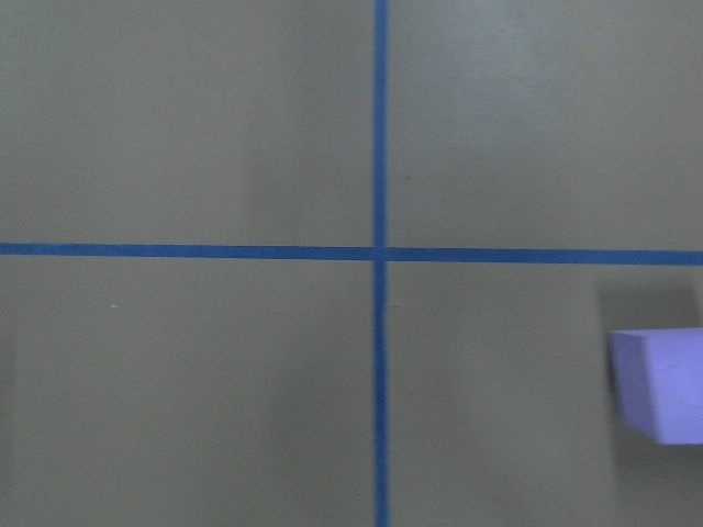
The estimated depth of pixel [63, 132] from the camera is 42.5 cm.
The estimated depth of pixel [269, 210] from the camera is 38.9 cm.
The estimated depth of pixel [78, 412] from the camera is 40.4 cm.
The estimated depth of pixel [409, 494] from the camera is 35.5 cm.
